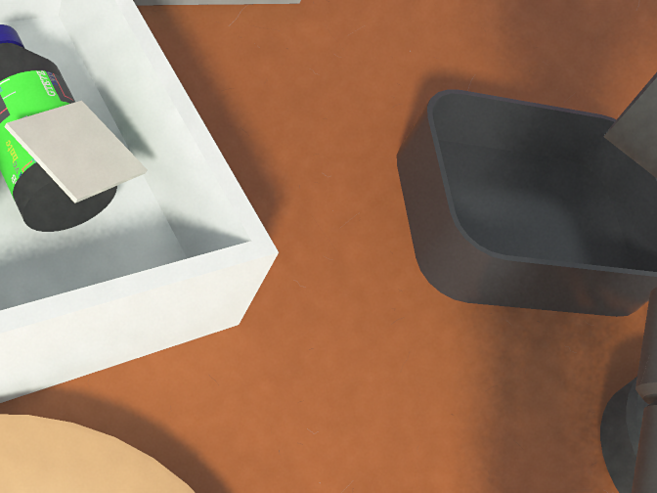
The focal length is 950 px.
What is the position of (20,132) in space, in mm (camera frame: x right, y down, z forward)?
(-158, -58, 481)

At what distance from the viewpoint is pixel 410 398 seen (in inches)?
21.87

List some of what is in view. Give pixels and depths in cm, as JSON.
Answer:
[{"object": "bin", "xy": [530, 207], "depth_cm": 68.1}, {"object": "tile", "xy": [76, 150], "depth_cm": 49.6}, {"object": "bottle", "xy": [17, 97], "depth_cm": 51.0}]

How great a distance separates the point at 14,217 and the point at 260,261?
149 mm

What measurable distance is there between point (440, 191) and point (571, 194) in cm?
15.4

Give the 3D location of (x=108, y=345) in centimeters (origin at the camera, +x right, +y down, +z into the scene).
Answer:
(-11.1, 5.0, 47.5)

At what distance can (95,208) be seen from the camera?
1.744ft

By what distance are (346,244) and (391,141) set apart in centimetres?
10.5

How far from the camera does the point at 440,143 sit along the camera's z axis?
0.69 metres

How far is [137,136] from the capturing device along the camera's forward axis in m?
0.57

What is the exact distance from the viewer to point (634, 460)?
0.55 metres

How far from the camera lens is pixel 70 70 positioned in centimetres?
60.2

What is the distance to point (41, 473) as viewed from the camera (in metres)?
0.44

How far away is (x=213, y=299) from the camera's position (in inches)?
19.47

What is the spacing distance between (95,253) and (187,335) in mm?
72
